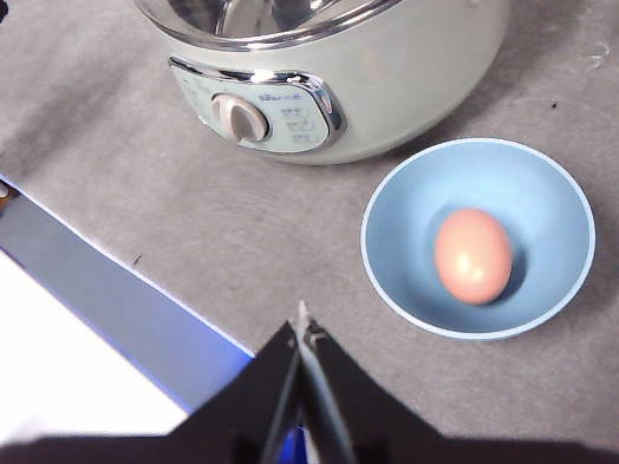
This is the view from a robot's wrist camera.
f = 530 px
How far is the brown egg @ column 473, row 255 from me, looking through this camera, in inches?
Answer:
approx. 11.9 in
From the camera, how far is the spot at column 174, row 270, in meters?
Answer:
approx. 0.405 m
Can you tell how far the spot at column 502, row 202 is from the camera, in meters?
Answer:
approx. 0.332 m
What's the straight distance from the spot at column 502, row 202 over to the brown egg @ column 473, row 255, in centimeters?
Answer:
approx. 5.0 cm
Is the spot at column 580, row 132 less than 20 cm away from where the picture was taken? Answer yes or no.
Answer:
no
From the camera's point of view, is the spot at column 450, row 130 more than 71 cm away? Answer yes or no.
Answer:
no
